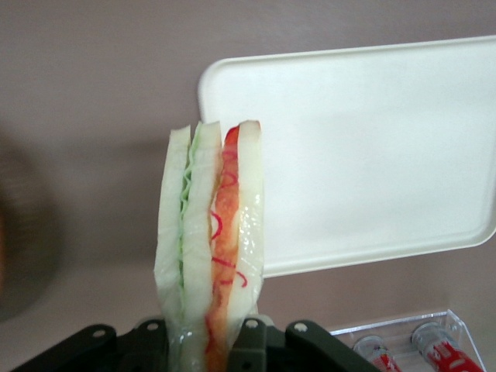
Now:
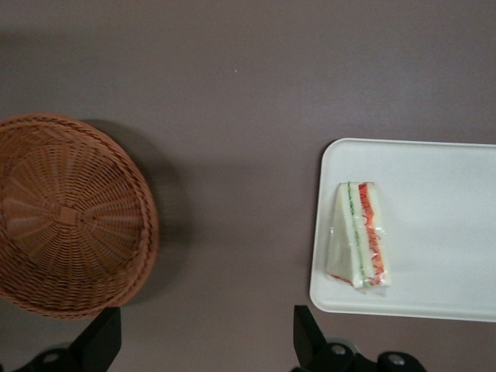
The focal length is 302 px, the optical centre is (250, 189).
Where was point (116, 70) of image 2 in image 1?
out of view
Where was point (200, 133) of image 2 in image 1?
[25, 82]
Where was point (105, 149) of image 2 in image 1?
out of view
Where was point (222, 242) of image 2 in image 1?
[102, 222]
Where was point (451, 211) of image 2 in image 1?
[372, 136]
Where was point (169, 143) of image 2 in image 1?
out of view
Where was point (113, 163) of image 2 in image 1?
out of view
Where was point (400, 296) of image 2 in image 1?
[329, 245]
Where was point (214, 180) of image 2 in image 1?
[67, 145]
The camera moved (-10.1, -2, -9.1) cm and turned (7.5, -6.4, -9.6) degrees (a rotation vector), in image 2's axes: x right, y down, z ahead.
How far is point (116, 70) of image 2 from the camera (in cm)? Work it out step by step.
In image 1: out of view, so can't triangulate
Depth by eye ≈ 41.6 cm
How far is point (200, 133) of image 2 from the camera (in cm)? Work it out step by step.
In image 1: (25, 82)
Lens distortion: small
With the camera's turn undone = (25, 82) rotated by (-7.5, 6.4, 9.6) degrees = (96, 101)
Shift in x = 96 - 200 = -104 px
Pixels from centre = 96 - 250 = -154 px
Depth = (focal length * move right - pixels from centre * move ahead) / shift = (302 * (-10.1) - (-154) * (-9.1)) / (-104) = (-3050.2 - 1401.4) / (-104) = -4451.6 / (-104) = 42.8 cm
